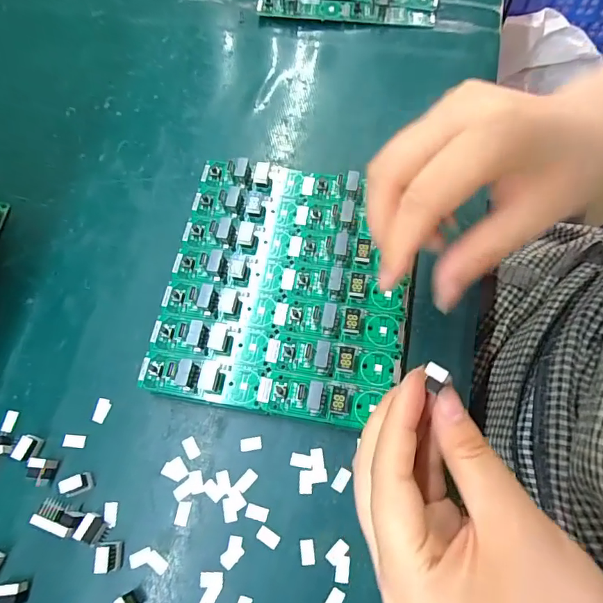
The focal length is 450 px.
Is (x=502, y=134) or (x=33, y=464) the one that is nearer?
(x=502, y=134)

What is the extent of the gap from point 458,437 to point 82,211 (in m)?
0.271

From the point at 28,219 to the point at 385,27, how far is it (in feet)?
0.968

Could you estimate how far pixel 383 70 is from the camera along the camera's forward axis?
330mm

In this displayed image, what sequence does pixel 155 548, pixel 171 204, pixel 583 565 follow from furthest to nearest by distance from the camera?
1. pixel 171 204
2. pixel 155 548
3. pixel 583 565

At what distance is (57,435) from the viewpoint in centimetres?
25.5

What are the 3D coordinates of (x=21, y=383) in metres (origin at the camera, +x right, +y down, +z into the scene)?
(-0.162, 0.047, 0.266)

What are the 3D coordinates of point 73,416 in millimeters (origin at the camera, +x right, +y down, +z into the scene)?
(-128, 65, 258)

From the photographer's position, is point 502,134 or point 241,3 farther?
point 241,3

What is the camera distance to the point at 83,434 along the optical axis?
0.834 feet

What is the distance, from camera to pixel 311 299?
258 millimetres

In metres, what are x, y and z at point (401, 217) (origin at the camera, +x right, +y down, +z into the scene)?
(0.041, -0.034, 0.182)

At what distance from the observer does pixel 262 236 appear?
0.902ft

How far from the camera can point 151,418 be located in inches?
10.07

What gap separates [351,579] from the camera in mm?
220

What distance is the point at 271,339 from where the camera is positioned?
0.251 meters

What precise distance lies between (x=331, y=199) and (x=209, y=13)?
0.668 ft

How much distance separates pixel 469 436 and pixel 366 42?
0.304 metres

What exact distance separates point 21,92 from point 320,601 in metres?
0.393

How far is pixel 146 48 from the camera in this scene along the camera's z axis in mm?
355

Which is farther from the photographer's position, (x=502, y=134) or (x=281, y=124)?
(x=281, y=124)

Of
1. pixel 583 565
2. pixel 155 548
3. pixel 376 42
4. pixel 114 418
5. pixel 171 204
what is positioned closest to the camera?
pixel 583 565

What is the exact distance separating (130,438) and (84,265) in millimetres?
113
